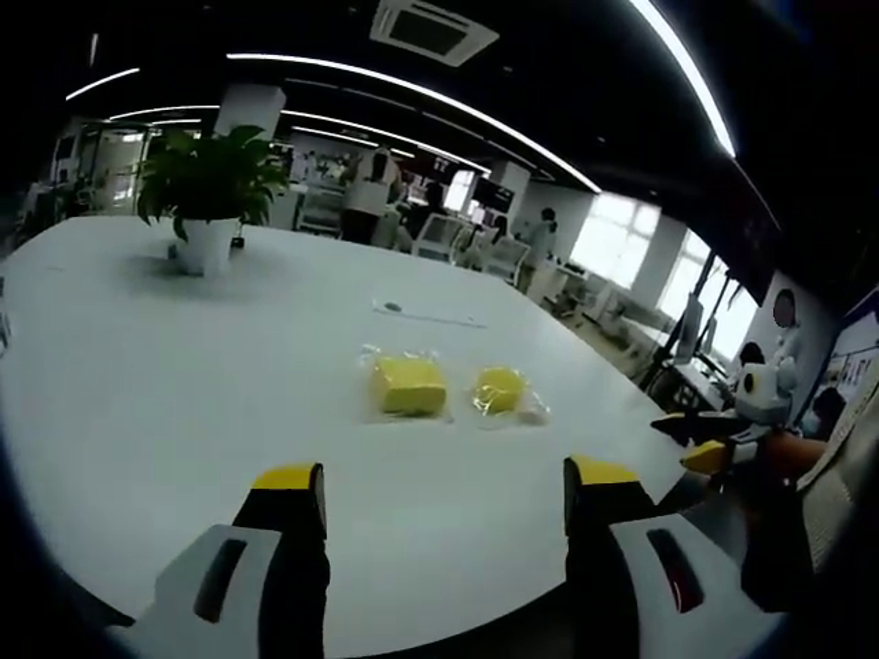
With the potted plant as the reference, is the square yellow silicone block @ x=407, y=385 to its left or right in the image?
right
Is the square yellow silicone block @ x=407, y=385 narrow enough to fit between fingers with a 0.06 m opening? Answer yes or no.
No
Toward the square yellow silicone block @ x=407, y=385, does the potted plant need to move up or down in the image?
down
